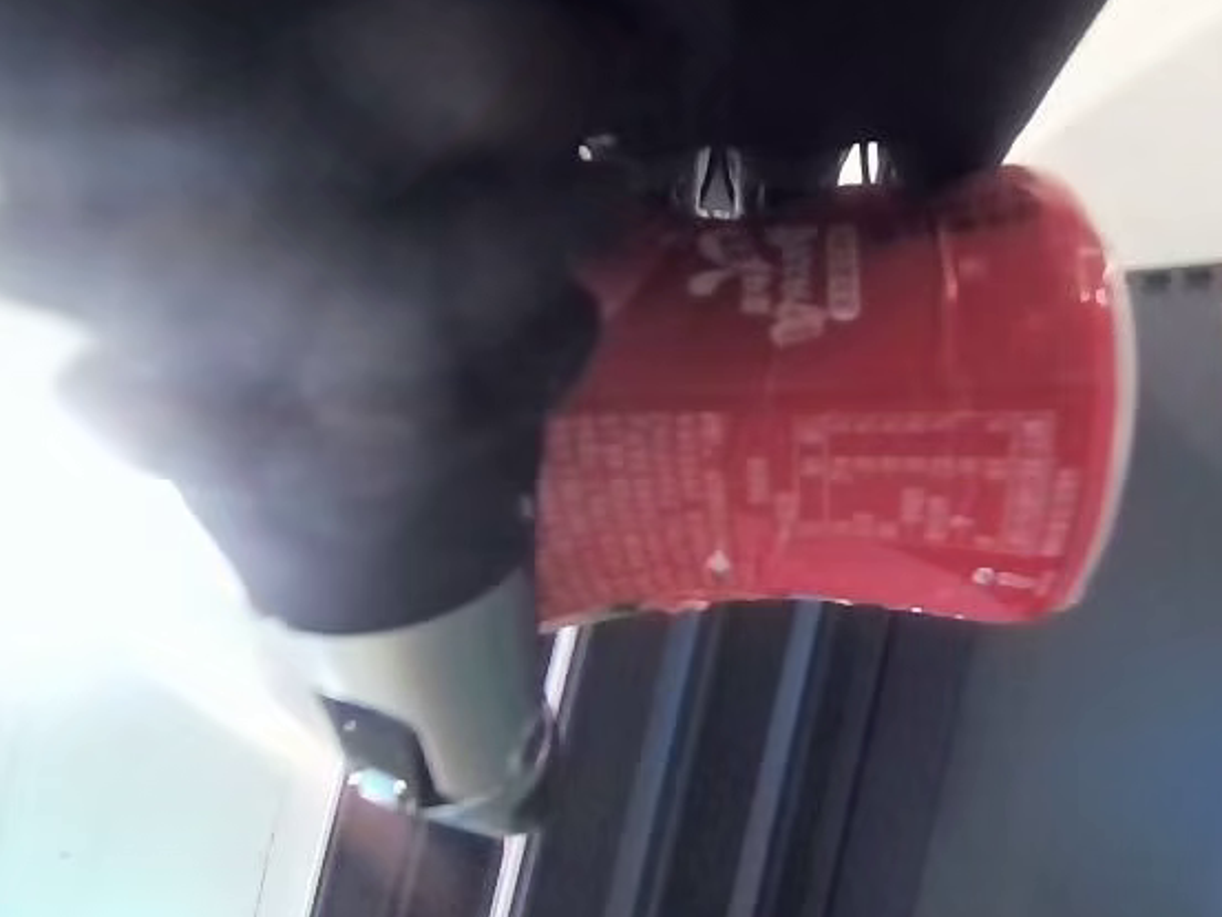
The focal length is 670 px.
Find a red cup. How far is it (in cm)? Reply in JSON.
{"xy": [854, 403], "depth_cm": 7.4}
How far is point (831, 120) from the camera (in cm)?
7.1
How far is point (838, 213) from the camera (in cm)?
8.2
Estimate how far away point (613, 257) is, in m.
0.081
